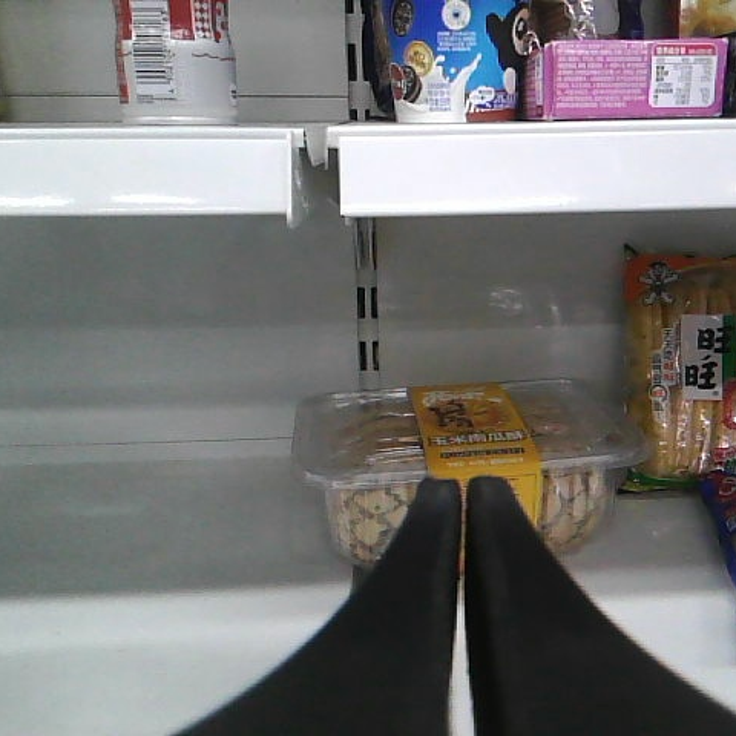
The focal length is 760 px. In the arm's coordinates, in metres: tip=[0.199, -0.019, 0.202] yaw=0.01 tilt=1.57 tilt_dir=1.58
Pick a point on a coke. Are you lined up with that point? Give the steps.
Coke: at (175, 62)
Spot straight below the gripper: below the image
Gap right in the image ≈ -0.126 m
Gap up in the image ≈ 0.263 m
Image right, in the arm's axes = (cos(yaw), sin(yaw)) = (cos(0.01), sin(0.01)) = (1.000, 0.010)
Image up, in the arm's axes = (-sin(yaw), cos(yaw)) = (-0.010, 1.000)
Move = gap right · image right + gap up · image up = -0.126 · (1.000, 0.010) + 0.263 · (-0.010, 1.000) = (-0.129, 0.262) m
Goal = tip + move = (0.199, -0.019) + (-0.129, 0.262) = (0.070, 0.243) m
Distance to move = √((-0.129)² + 0.262²) = 0.292 m
Lined up (within 0.02 m)? 0.292 ≥ 0.02, so no
